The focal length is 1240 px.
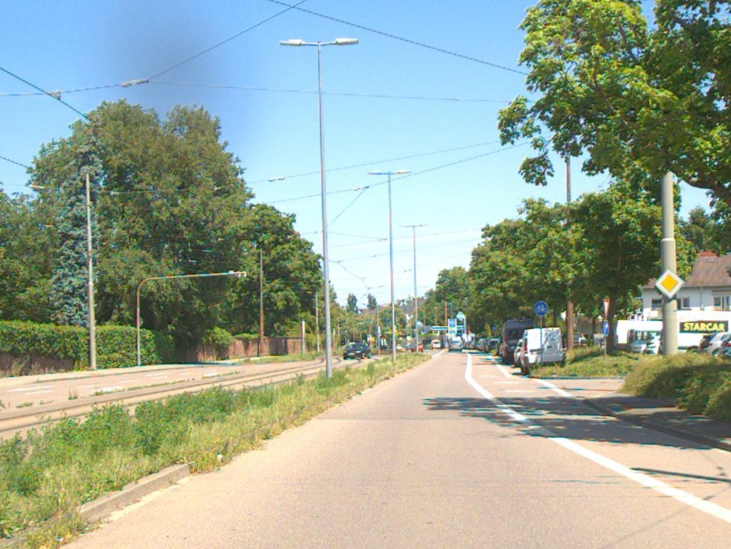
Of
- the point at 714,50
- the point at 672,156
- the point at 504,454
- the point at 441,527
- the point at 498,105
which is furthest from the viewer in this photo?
the point at 498,105

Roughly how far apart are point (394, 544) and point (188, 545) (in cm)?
156

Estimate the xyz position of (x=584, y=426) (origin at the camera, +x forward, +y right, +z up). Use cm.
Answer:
(2087, 372, -246)

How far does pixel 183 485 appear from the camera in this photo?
1282 cm

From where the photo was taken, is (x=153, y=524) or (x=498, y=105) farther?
(x=498, y=105)

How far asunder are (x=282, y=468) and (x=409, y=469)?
59.3 inches

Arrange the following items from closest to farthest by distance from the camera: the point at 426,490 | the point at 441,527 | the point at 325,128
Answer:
the point at 441,527
the point at 426,490
the point at 325,128

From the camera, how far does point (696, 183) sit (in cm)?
2526

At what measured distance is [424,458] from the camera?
15.7 meters

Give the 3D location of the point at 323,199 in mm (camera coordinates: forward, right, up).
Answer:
(37732, -1257, 2143)

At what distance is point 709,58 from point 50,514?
12693mm

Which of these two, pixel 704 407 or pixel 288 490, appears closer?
pixel 288 490

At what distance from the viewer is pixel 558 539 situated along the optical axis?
955 centimetres

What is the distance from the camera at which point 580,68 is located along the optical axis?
2358 centimetres

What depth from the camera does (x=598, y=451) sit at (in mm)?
16471

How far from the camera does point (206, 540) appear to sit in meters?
9.38

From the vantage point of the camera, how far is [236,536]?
962 centimetres

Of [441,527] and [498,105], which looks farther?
[498,105]

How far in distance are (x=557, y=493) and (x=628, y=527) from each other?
211cm

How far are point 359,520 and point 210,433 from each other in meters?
6.48

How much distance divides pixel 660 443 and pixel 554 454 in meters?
2.32

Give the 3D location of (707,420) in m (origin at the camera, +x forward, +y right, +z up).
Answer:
(20.24, 5.64, -2.29)

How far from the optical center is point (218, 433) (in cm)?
1688
